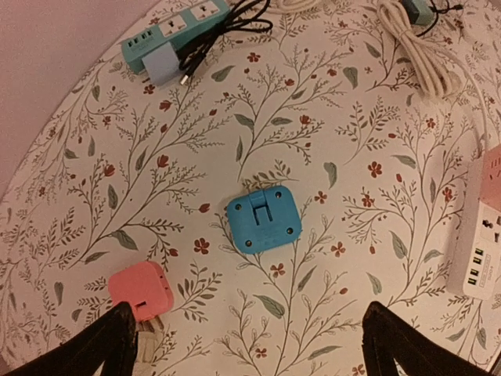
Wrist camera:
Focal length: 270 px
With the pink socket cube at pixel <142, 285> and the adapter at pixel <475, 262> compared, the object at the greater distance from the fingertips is the adapter.
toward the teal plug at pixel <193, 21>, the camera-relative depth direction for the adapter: farther
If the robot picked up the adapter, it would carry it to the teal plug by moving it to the left in the frame.
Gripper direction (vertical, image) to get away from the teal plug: down.
